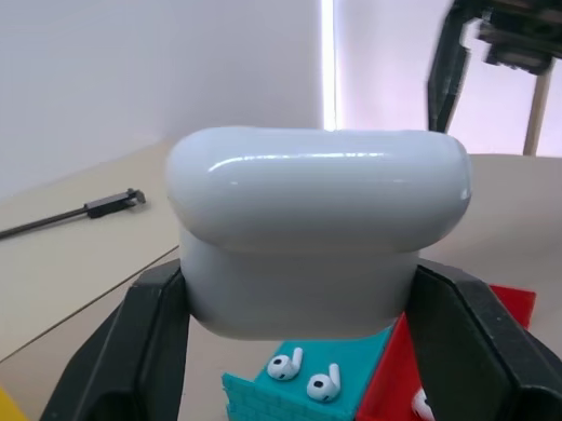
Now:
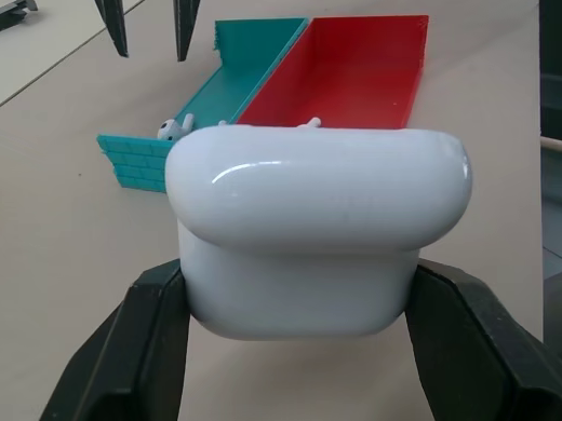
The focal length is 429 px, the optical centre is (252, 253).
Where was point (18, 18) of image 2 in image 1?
[126, 206]
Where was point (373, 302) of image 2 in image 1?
moved
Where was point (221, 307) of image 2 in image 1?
moved
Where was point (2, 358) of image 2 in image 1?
out of view
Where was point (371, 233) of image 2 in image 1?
moved
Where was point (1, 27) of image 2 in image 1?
[109, 211]
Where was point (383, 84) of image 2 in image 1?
hidden
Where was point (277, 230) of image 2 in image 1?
moved
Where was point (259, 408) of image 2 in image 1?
out of view
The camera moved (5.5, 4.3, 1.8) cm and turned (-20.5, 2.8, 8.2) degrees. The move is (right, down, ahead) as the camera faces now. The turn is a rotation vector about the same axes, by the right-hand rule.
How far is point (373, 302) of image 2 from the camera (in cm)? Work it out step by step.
Match in image 1: it moved, so can't triangulate
Depth by eye ≈ 8.8 cm
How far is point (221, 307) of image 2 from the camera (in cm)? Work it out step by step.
Match in image 1: it moved, so can't triangulate
Depth by eye ≈ 8.9 cm
